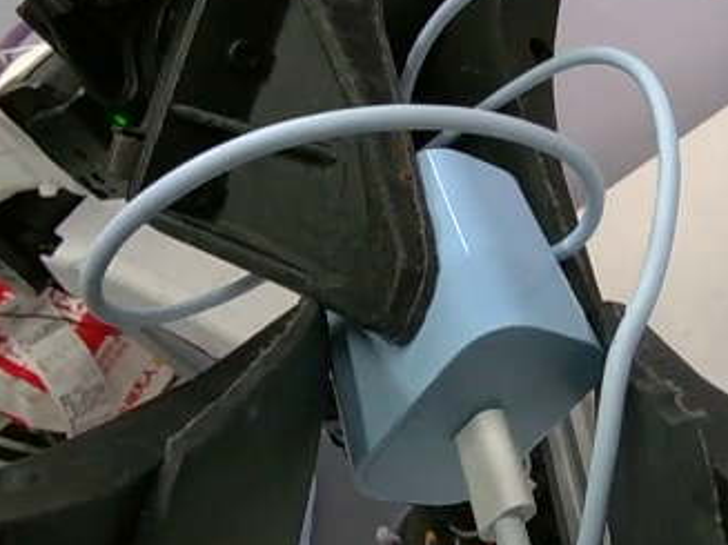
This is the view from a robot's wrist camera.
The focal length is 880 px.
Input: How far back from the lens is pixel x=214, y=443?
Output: That's 9.2 centimetres.
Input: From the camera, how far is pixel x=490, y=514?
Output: It's 11.9 centimetres away.
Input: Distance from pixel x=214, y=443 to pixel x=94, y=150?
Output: Somewhere around 24.7 centimetres.
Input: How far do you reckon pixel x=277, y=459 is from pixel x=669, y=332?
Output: Around 47.4 centimetres.
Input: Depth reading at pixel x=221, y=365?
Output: Roughly 11.6 centimetres.
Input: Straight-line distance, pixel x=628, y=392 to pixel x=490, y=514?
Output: roughly 2.7 centimetres
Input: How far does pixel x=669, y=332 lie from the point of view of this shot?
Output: That's 54.0 centimetres.
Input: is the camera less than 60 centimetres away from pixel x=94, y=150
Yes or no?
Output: Yes
